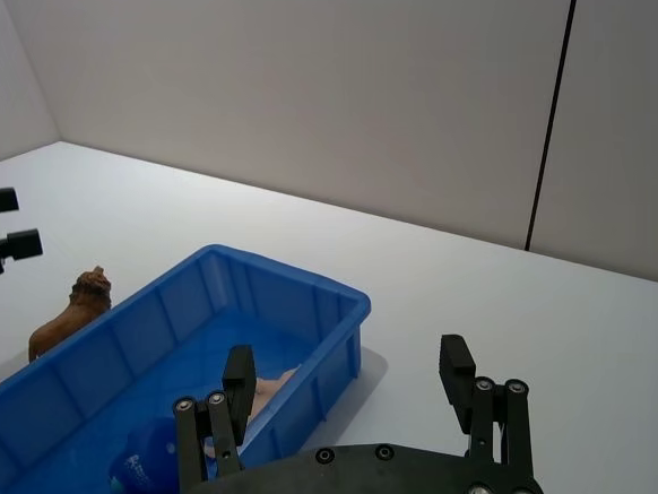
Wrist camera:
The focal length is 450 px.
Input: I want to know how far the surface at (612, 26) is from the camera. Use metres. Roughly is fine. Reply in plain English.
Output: Depth: 0.36 m.
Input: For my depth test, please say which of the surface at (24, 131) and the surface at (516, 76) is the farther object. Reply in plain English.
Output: The surface at (24, 131) lies farther out.
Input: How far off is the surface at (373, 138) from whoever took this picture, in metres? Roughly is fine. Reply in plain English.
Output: Somewhere near 0.54 m.
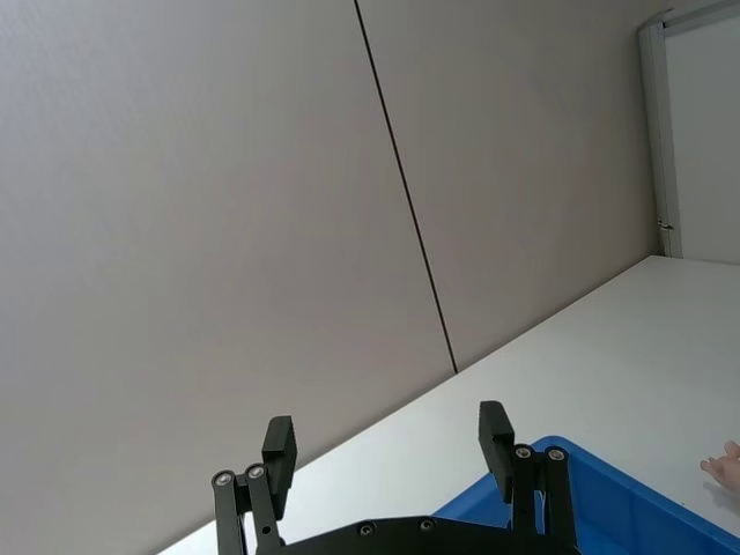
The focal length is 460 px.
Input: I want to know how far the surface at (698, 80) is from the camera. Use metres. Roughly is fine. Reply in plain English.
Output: Depth: 0.60 m.
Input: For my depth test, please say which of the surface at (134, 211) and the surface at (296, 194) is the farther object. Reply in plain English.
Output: The surface at (296, 194) lies farther out.
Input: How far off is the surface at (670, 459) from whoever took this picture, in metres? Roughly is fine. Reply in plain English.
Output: Somewhere near 0.39 m.
